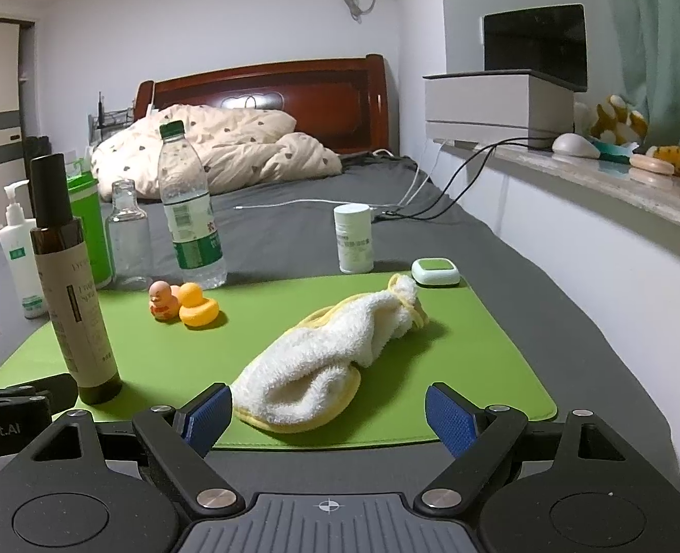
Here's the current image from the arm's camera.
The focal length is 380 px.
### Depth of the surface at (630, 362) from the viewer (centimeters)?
28.6 cm

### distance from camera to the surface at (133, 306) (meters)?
0.448 m

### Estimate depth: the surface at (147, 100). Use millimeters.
1988 mm

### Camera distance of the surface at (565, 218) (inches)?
16.9 in

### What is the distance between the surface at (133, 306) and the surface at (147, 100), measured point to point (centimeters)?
212.6 cm

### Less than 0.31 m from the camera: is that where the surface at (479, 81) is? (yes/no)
no

